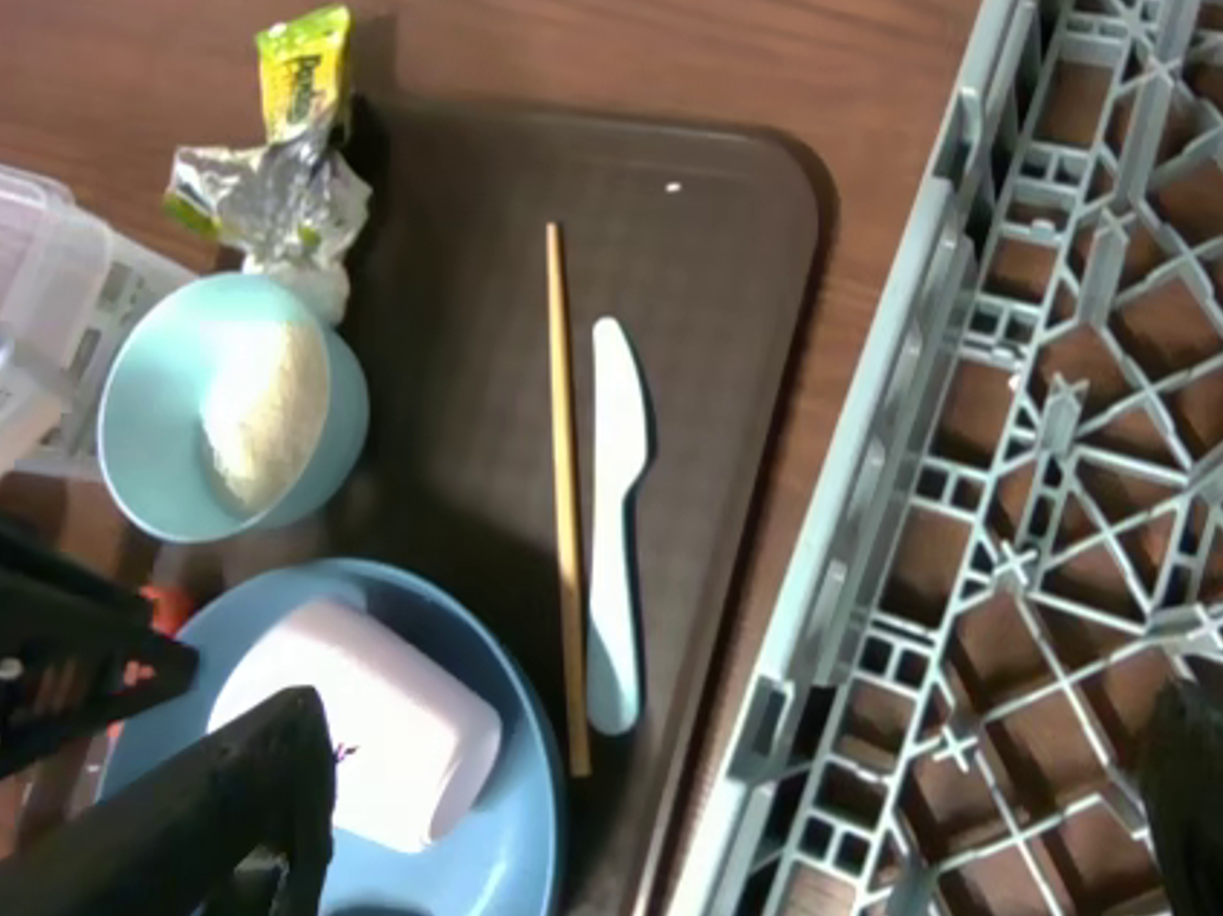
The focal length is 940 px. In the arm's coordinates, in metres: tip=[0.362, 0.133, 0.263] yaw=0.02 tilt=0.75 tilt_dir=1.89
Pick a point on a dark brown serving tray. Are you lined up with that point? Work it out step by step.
Dark brown serving tray: at (680, 203)
Spot straight below the gripper: (937, 710)
Offset right in the image: about -0.105 m
Offset up in the image: about 0.218 m
Image right, in the arm's axes = (cos(yaw), sin(yaw)) = (cos(0.02), sin(0.02)) = (1.000, 0.020)
Image up, in the arm's axes = (-sin(yaw), cos(yaw)) = (-0.020, 1.000)
Move = offset right * image right + offset up * image up = -0.105 * (1.000, 0.020) + 0.218 * (-0.020, 1.000) = (-0.109, 0.216) m
New position = tip + move = (0.362, 0.133) + (-0.109, 0.216) = (0.253, 0.349) m
Distance to move = sqrt((-0.109)^2 + 0.216^2) = 0.242 m
Lined up (within 0.02 m)? 0.242 >= 0.02, so no
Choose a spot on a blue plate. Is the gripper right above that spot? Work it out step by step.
Blue plate: at (475, 888)
Spot straight below the gripper: (937, 710)
Offset right in the image: about -0.183 m
Offset up in the image: about -0.071 m
Image right, in the arm's axes = (cos(yaw), sin(yaw)) = (cos(0.02), sin(0.02)) = (1.000, 0.020)
Image up, in the arm's axes = (-sin(yaw), cos(yaw)) = (-0.020, 1.000)
Move = offset right * image right + offset up * image up = -0.183 * (1.000, 0.020) + (-0.071) * (-0.020, 1.000) = (-0.182, -0.075) m
New position = tip + move = (0.362, 0.133) + (-0.182, -0.075) = (0.180, 0.058) m
Distance to move = sqrt((-0.182)^2 + (-0.075)^2) = 0.197 m
Lined up (within 0.02 m)? 0.197 >= 0.02, so no
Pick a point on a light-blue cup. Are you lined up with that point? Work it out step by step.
Light-blue cup: at (154, 449)
Spot straight below the gripper: (937, 710)
Offset right in the image: about -0.350 m
Offset up in the image: about 0.110 m
Image right, in the arm's axes = (cos(yaw), sin(yaw)) = (cos(0.02), sin(0.02)) = (1.000, 0.020)
Image up, in the arm's axes = (-sin(yaw), cos(yaw)) = (-0.020, 1.000)
Move = offset right * image right + offset up * image up = -0.350 * (1.000, 0.020) + 0.110 * (-0.020, 1.000) = (-0.352, 0.103) m
New position = tip + move = (0.362, 0.133) + (-0.352, 0.103) = (0.010, 0.236) m
Distance to move = sqrt((-0.352)^2 + 0.103^2) = 0.367 m
Lined up (within 0.02 m)? 0.367 >= 0.02, so no
